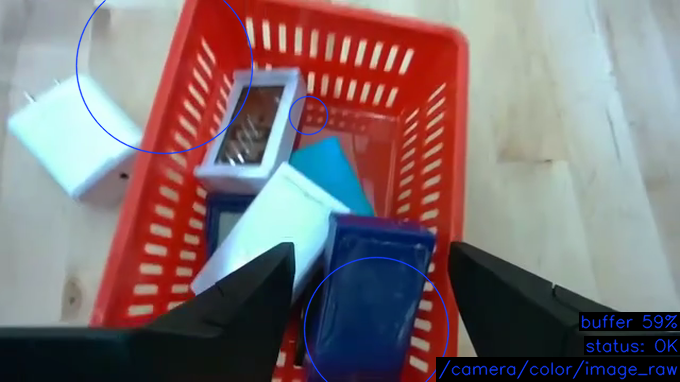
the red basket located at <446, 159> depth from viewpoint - 13 cm
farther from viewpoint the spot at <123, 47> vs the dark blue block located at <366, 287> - the spot at <123, 47>
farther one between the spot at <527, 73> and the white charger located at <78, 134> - the spot at <527, 73>
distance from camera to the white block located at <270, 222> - 13 cm
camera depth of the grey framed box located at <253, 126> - 15 cm
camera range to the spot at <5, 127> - 16 cm
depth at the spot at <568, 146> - 20 cm
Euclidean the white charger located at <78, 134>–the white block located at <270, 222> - 9 cm
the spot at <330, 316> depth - 11 cm
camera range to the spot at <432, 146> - 15 cm
